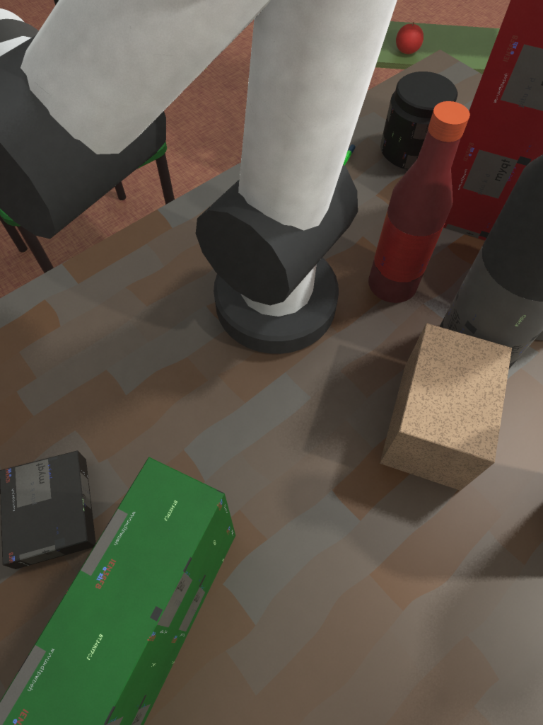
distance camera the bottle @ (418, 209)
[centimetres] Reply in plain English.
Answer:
It's about 49.8 centimetres away.
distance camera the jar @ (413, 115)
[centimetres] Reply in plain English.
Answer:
It's about 66.3 centimetres away.
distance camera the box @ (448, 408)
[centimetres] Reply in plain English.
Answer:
It's about 46.0 centimetres away.
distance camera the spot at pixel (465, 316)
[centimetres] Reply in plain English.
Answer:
It's about 50.4 centimetres away.
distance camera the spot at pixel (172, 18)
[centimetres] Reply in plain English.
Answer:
It's about 27.8 centimetres away.
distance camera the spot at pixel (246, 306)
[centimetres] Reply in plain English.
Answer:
It's about 57.6 centimetres away.
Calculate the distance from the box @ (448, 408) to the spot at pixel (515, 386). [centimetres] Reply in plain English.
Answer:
I get 15.7 centimetres.
